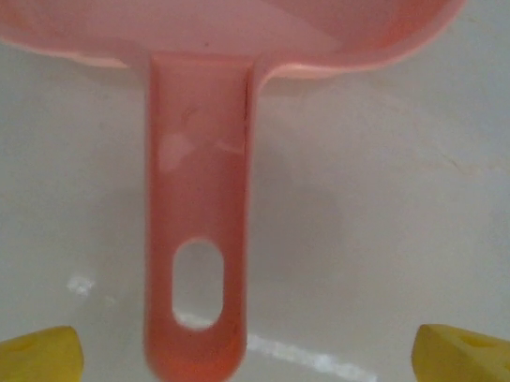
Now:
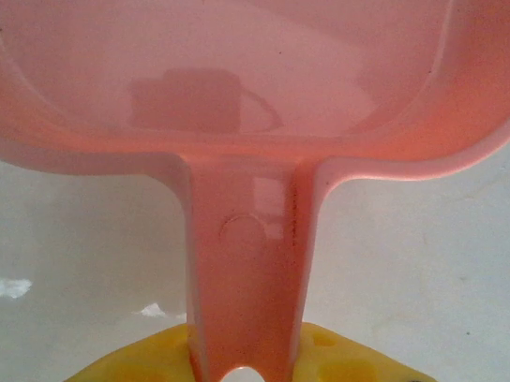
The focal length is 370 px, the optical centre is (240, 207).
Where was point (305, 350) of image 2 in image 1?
moved
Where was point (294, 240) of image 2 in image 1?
moved
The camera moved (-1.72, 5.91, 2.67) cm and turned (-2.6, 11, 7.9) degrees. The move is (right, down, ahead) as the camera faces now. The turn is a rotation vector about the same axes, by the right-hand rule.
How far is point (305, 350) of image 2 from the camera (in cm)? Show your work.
Match in image 1: it moved, so can't triangulate
Estimated depth ≈ 7.8 cm
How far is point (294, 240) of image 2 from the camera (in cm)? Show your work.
Match in image 1: it moved, so can't triangulate
Estimated depth ≈ 7.0 cm
